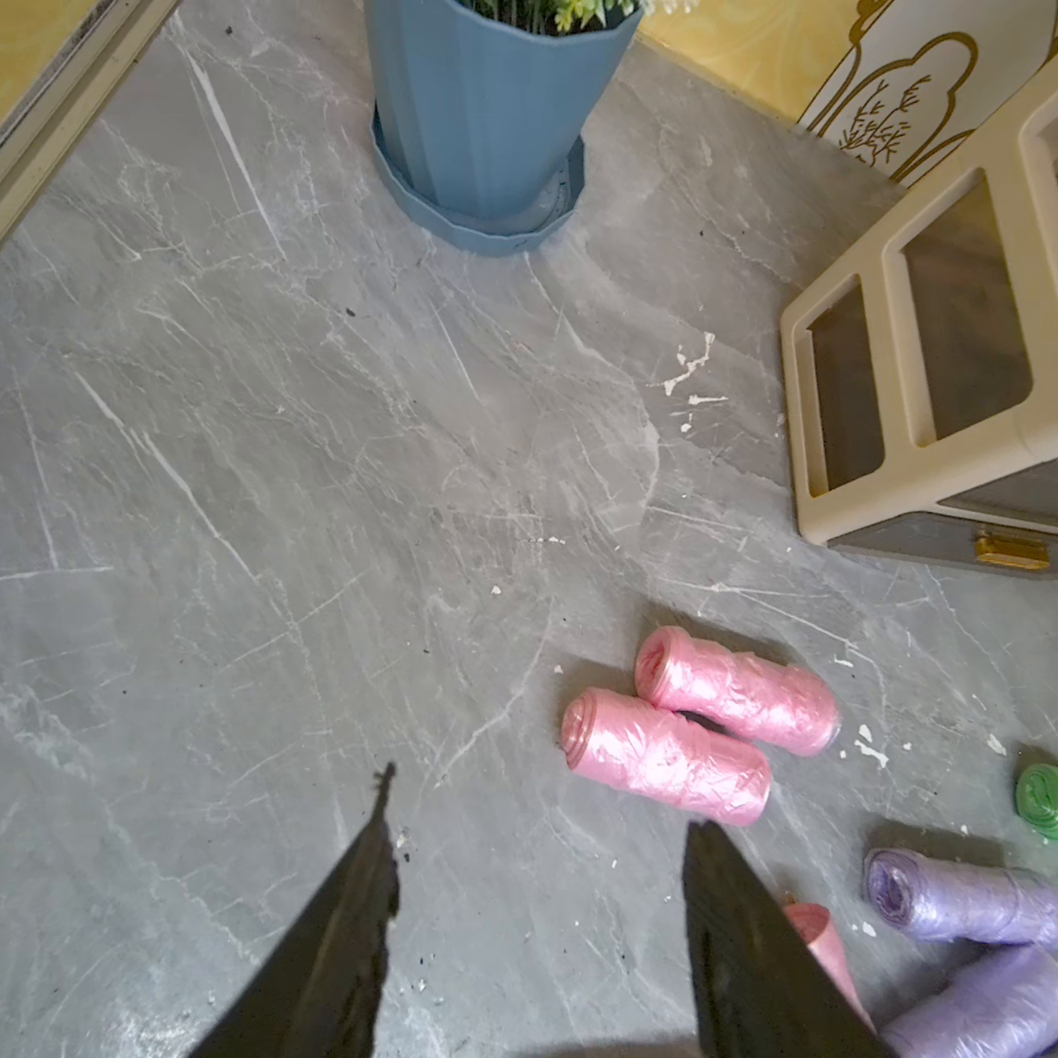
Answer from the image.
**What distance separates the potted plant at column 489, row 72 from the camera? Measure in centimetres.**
I'd estimate 25.9cm.

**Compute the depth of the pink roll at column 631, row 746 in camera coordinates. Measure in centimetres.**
About 27.4cm from the camera.

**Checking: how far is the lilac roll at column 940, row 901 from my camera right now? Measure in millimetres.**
About 296mm.

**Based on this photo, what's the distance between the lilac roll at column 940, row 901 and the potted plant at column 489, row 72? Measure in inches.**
Roughly 16.7in.

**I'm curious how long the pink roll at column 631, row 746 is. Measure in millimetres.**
Somewhere around 103mm.

